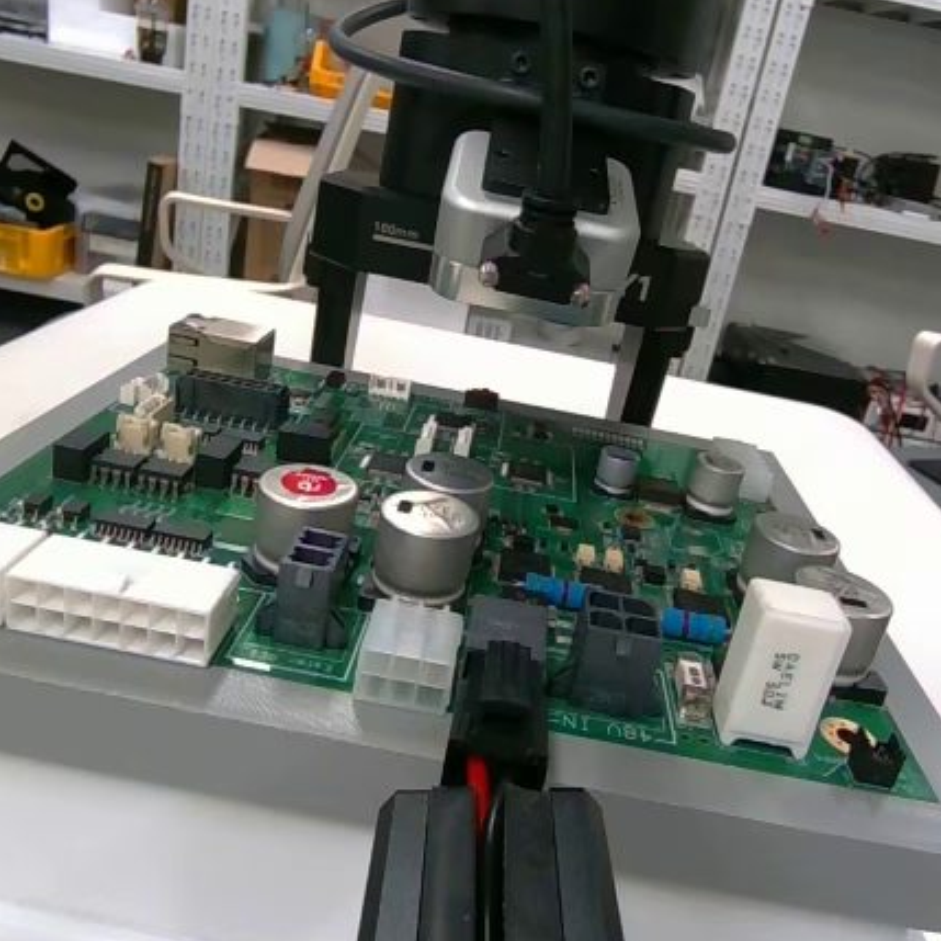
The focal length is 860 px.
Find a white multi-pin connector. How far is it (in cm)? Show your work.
Position in the image: (112, 610)
Edges: (107, 647), (126, 548)
Span in the image = sqrt((126 - 107)^2 + (647 - 548)^2) = 101 px
True span: about 1.6 cm
Depth = focal length * true span / span in the image = 860 * 1.6 / 101 = 13.6 cm
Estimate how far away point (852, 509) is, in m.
0.647
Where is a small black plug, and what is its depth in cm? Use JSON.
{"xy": [505, 698], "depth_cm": 11.5}
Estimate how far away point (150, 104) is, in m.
2.663
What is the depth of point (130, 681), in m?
0.125
